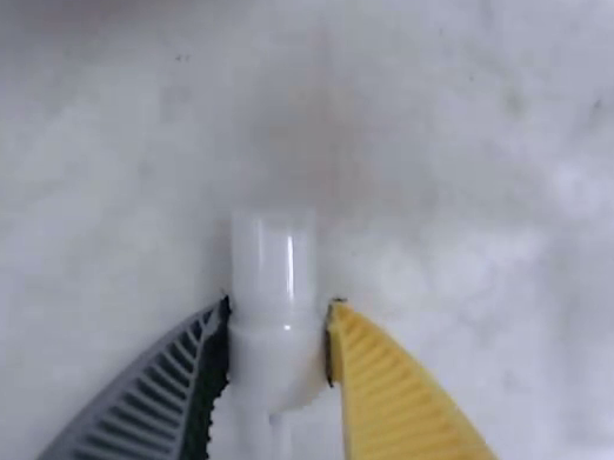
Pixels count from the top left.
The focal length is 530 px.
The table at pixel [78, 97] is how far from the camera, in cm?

11.9

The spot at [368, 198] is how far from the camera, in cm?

13.2

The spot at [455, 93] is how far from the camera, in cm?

13.4

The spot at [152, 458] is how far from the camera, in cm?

8.3

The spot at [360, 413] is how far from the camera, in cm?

9.5

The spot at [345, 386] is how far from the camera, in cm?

10.1

